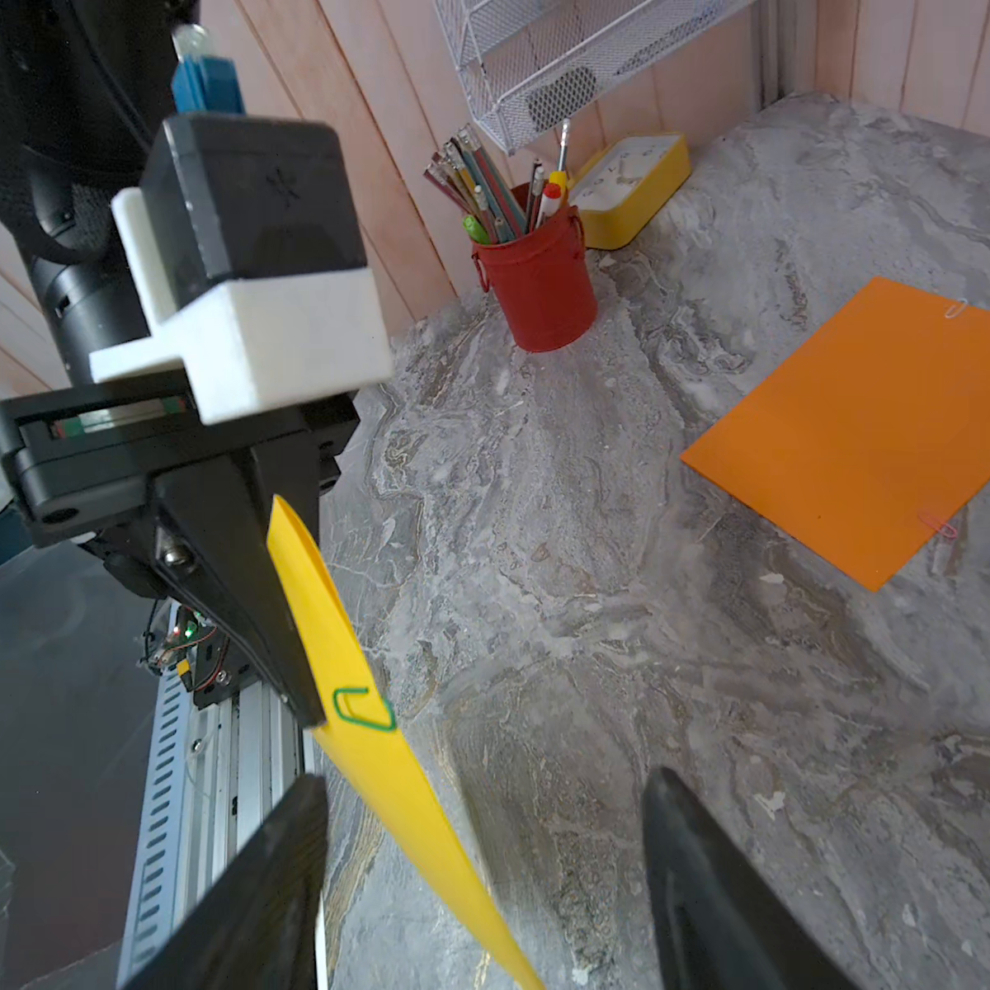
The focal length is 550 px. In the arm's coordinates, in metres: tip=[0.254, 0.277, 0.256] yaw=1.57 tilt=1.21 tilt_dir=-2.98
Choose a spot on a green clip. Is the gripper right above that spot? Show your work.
Green clip: pixel (347, 716)
Where the gripper would land: (687, 936)
Error right in the image ≈ -0.049 m
Error up in the image ≈ 0.027 m
Image right, in the arm's axes = (cos(yaw), sin(yaw)) = (cos(1.57), sin(1.57)) = (0.001, 1.000)
Image up, in the arm's axes = (-sin(yaw), cos(yaw)) = (-1.000, 0.001)
Move = error right · image right + error up · image up = -0.049 · (0.001, 1.000) + 0.027 · (-1.000, 0.001) = (-0.027, -0.049) m
Goal = tip + move = (0.254, 0.277) + (-0.027, -0.049) = (0.227, 0.228) m
Distance to move = √((-0.027)² + (-0.049)²) = 0.056 m
Lined up (within 0.02 m)? 0.056 ≥ 0.02, so no
